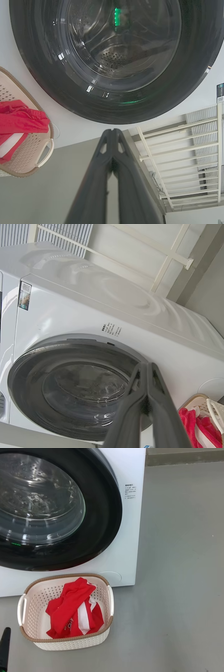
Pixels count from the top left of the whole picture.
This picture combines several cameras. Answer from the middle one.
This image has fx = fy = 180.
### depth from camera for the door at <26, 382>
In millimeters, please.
541 millimeters

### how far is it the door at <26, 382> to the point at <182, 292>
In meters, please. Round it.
1.06 meters

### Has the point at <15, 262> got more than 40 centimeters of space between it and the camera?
yes

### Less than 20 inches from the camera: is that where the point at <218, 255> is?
no

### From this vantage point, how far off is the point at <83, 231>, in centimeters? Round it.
126 centimeters

